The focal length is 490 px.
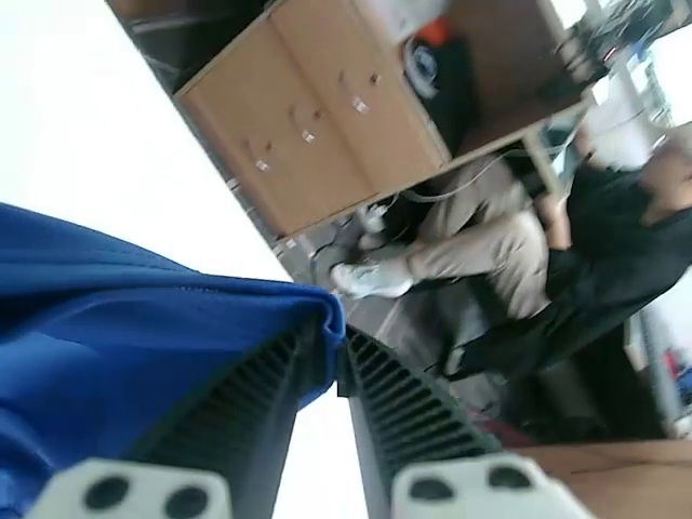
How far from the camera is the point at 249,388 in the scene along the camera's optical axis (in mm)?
104

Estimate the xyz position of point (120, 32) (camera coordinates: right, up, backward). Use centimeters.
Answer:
(-21.2, 20.5, -44.1)

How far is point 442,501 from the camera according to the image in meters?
0.073

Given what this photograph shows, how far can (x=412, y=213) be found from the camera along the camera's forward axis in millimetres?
1885

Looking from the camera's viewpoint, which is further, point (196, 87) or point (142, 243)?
point (196, 87)

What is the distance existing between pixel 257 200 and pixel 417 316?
922 millimetres

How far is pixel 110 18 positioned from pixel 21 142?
16.1 cm

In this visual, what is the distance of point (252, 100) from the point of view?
1.422 m

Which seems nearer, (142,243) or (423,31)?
(142,243)

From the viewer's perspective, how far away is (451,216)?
174.4 cm

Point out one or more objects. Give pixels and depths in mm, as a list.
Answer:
- floor [374, 311]: 1921 mm

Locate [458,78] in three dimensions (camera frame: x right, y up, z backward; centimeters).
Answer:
(31.9, 56.2, -151.4)

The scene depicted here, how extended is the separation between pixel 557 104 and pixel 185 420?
1446 mm

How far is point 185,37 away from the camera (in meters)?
1.657

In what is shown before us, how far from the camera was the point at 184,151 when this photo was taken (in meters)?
0.455

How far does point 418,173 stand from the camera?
133.1 centimetres

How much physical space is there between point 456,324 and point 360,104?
1.174 metres

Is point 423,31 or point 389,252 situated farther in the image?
point 389,252
